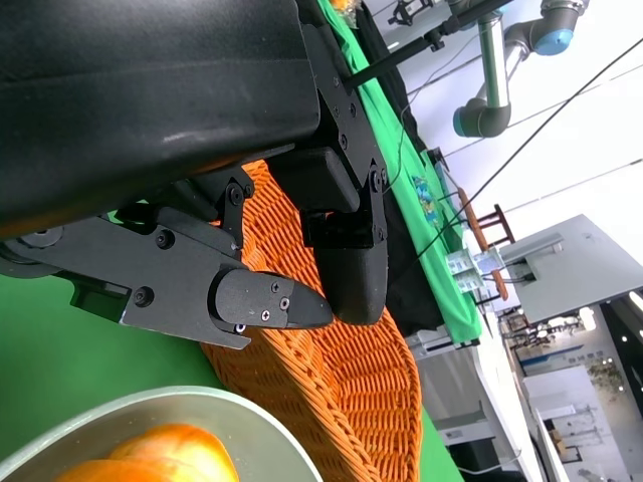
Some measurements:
* **camera-to-point at (x=360, y=307) distance:** 15 cm
* **the woven orange basket at (x=343, y=382) z-depth:** 42 cm
* **depth at the point at (x=121, y=249):** 9 cm
